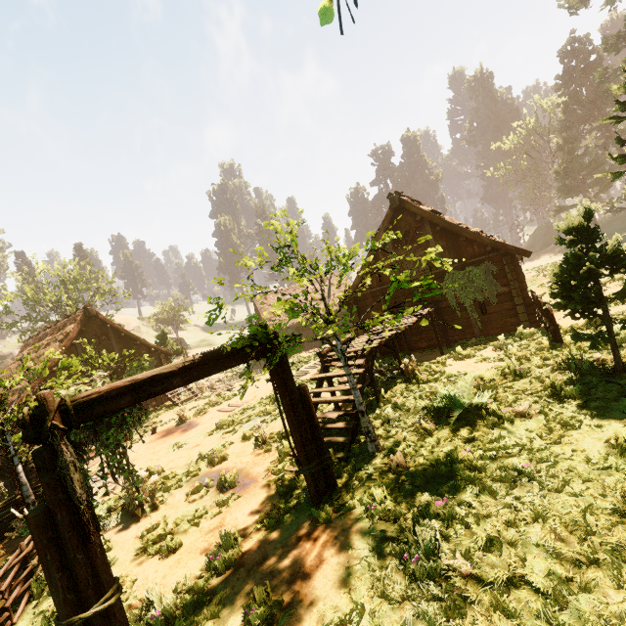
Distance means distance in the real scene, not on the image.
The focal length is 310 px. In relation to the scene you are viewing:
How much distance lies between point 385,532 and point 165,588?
3.97 m

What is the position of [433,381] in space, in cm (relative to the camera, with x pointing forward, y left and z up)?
(877, -338, -193)

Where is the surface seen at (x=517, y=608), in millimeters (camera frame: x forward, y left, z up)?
(3109, -2036, -2939)

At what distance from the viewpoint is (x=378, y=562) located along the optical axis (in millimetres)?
4164

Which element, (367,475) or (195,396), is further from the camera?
(195,396)

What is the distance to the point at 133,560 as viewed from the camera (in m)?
6.36

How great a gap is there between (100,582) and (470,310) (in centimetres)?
1526

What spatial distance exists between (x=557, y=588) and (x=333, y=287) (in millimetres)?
36590

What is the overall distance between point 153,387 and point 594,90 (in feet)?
188

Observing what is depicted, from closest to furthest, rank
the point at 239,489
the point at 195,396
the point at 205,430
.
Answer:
1. the point at 239,489
2. the point at 205,430
3. the point at 195,396

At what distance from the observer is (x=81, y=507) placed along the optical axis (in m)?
4.16

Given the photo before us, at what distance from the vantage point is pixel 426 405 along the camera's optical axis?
293 inches

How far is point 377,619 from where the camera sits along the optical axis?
134 inches

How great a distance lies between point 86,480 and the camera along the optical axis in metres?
4.45

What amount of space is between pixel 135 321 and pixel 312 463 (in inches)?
2941

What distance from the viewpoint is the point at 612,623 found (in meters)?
2.85

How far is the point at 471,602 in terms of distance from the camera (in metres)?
3.37

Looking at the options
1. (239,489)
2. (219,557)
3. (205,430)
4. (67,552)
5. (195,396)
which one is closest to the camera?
(67,552)

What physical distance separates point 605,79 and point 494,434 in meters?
41.4

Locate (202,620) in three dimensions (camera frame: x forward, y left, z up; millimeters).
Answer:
(4348, 1528, -4273)

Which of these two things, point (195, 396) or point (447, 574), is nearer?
point (447, 574)

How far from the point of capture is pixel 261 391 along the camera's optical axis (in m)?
16.8
